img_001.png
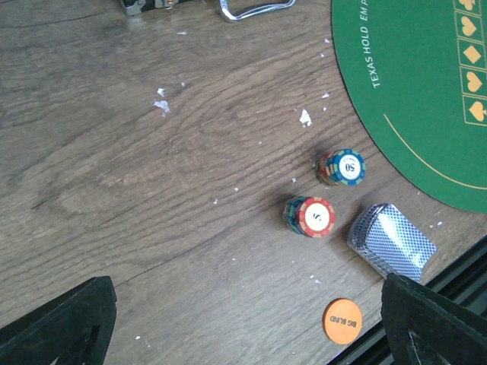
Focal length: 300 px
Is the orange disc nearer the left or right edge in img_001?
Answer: right
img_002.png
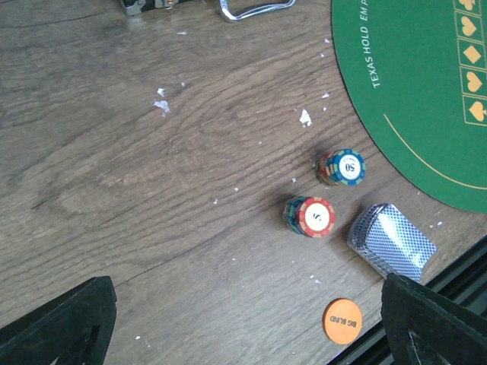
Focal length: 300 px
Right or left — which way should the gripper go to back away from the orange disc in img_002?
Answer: left
